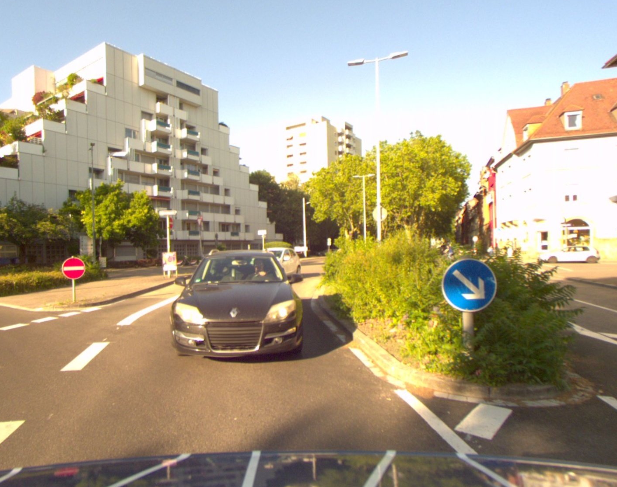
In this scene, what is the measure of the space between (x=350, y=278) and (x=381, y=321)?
955 millimetres

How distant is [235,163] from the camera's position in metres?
63.4

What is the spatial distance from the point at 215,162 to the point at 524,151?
39179 mm

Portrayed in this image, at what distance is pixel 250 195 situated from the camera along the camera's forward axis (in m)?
66.1

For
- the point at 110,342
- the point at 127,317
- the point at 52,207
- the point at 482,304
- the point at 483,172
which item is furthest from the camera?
the point at 483,172

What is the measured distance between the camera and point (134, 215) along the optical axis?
35836 mm

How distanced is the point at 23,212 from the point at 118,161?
539 inches

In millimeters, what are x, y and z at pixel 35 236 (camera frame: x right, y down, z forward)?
(-23579, -577, 31322)

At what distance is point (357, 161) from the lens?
2042 inches

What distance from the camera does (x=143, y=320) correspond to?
856cm

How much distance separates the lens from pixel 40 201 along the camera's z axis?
3695 cm

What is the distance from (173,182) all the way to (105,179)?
9882 mm

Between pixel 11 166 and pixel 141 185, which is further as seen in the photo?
pixel 141 185

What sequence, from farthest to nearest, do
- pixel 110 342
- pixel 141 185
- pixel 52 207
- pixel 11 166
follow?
pixel 141 185, pixel 52 207, pixel 11 166, pixel 110 342

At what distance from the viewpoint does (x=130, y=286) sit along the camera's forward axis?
1563 centimetres

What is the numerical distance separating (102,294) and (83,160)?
34.5 meters

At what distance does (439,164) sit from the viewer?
149 feet

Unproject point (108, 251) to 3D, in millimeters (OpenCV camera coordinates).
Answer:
(-23443, 922, 43397)

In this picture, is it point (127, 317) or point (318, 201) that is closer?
point (127, 317)

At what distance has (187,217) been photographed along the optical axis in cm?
5248

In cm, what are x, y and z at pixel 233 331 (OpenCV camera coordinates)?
(-92, 104, 461)

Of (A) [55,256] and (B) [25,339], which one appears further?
(A) [55,256]

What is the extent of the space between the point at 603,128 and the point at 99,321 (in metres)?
46.4
